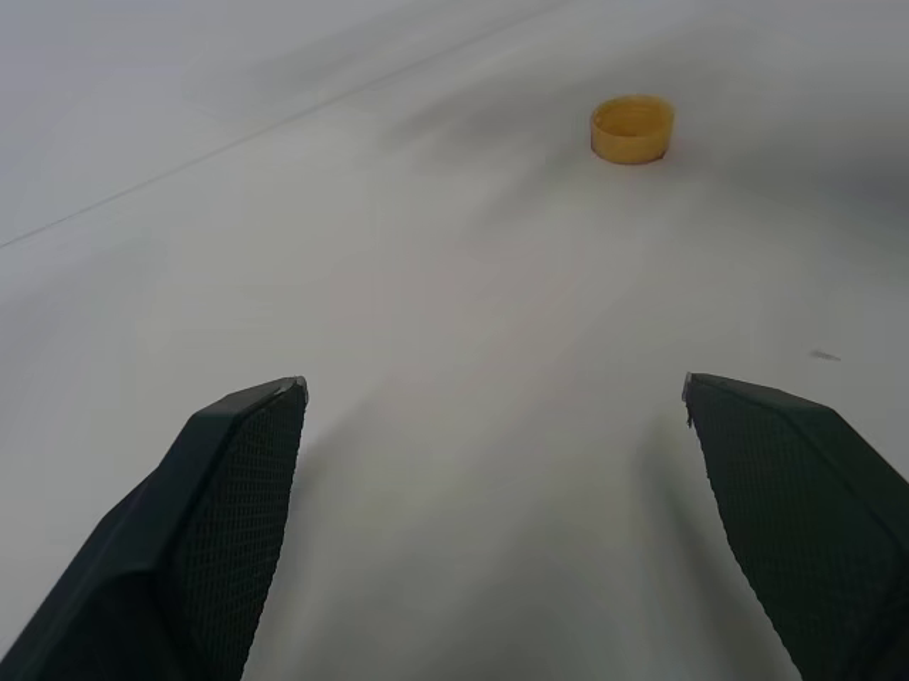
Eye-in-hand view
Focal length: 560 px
(1) Does the yellow cap at pixel (632,129) have a width larger than 1 centimetre?
Solution: yes
(2) what is distance of the yellow cap at pixel (632,129) to the camera
Round it.
Solution: 21 centimetres
